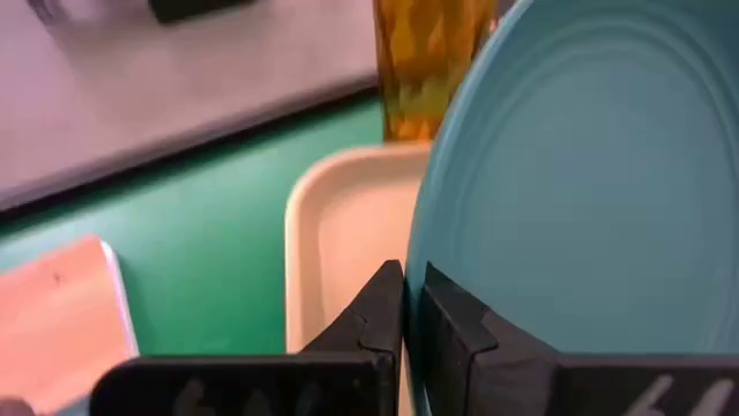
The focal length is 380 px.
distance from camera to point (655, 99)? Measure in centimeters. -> 13.3 centimeters
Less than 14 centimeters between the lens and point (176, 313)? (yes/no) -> no
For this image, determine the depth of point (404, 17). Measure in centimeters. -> 23.6 centimeters
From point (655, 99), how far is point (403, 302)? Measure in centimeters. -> 12.4 centimeters
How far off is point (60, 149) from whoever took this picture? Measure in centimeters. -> 33.0 centimeters
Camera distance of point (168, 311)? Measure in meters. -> 0.247 meters
